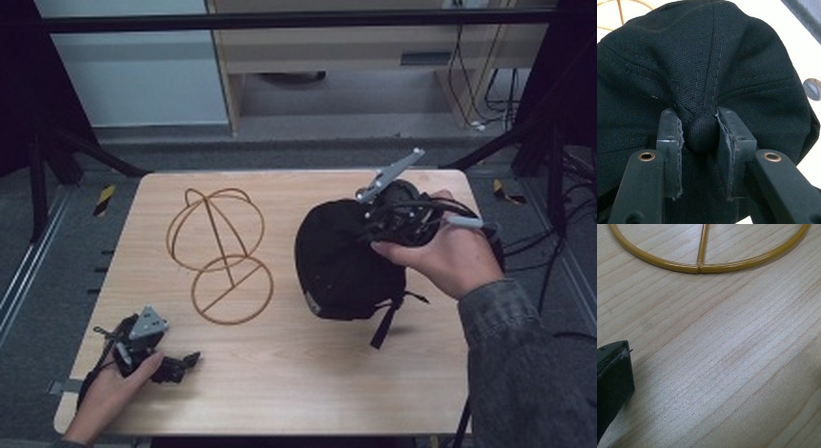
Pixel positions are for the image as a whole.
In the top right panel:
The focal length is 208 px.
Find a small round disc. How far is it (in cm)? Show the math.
Location: (814, 88)
Edge pixels: (810, 79), (819, 99)
Apparent size = √((819 − 810)² + (99 − 79)²) = 22 px
Real size ≈ 4.2 cm
Distance = focal length × real size ÷ apparent size = 208 × 4.2 ÷ 22 = 39.7 cm
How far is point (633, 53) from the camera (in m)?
0.116
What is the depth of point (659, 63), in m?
0.108
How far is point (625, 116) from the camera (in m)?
0.120
